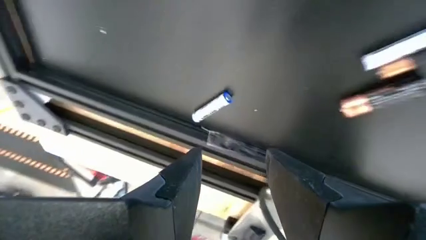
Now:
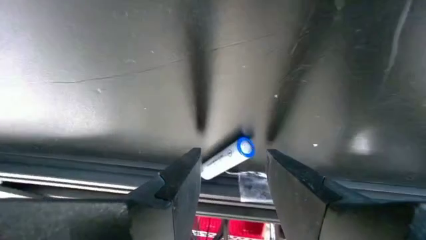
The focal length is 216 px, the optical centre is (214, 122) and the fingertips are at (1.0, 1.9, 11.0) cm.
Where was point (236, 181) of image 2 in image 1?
[206, 133]
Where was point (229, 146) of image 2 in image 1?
[214, 100]
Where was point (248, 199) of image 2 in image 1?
[212, 144]
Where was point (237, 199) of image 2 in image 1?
[204, 143]
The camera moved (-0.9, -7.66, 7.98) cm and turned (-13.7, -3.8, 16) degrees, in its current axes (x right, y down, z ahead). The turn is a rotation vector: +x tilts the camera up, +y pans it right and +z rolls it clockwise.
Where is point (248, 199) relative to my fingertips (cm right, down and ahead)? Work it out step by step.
Same point in image 1: (212, 144)
Lens distortion: small
With the camera's turn undone = (212, 144) rotated by (13.7, 3.8, -16) degrees = (225, 90)
Shift in y = 90 - 199 = -109 px
Pixels from centre = 90 - 122 = -32 px
Depth = (focal length × move down - pixels from centre × move ahead) / shift = (216 × (-7.66) - (-32) × 7.98) / (-109) = (-1654.56 - (-255.36)) / (-109) = -1399.2 / (-109) = 12.8 cm
Right of the camera = (x - centre x) × depth / focal length = (248 - 214) × 12.8 / 216 = 2.0 cm
Down from the camera = (y - centre y) × depth / focal length = (199 - 122) × 12.8 / 216 = 4.6 cm
From the fingertips = (right, down, depth) - fingertips = (2.0, 4.6, 12.8) - (1.0, 1.9, 11.0) = (1.0, 2.7, 1.8) cm
Would the fingertips close on that exact spot? no
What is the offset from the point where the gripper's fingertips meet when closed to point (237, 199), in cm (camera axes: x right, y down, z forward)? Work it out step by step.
Same point in image 1: (204, 143)
Lens distortion: small
With the camera's turn undone = (204, 143) rotated by (13.7, 3.8, -16) degrees = (217, 92)
Shift in y = 92 - 199 = -107 px
Pixels from centre = 92 - 122 = -30 px
Depth = (focal length × move down - pixels from centre × move ahead) / shift = (216 × (-7.66) - (-30) × 7.98) / (-107) = (-1654.56 - (-239.4)) / (-107) = -1415.16 / (-107) = 13.2 cm
Right of the camera = (x - centre x) × depth / focal length = (237 - 214) × 13.2 / 216 = 1.4 cm
Down from the camera = (y - centre y) × depth / focal length = (199 - 122) × 13.2 / 216 = 4.7 cm
From the fingertips = (right, down, depth) - fingertips = (1.4, 4.7, 13.2) - (1.0, 1.9, 11.0) = (0.4, 2.8, 2.2) cm
Would the fingertips close on that exact spot? no
